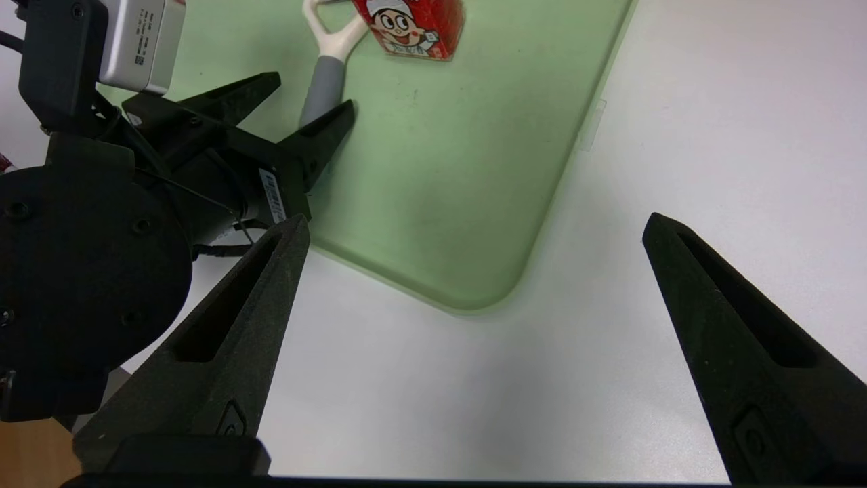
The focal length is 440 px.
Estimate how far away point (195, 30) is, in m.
0.346
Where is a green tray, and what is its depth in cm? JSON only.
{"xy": [431, 197], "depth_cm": 26.4}
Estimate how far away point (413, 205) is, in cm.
26.7
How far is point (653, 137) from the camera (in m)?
0.231
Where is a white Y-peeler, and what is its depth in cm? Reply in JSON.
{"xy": [339, 43], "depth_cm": 28.8}
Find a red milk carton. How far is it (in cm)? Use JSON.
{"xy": [416, 26], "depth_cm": 24.2}
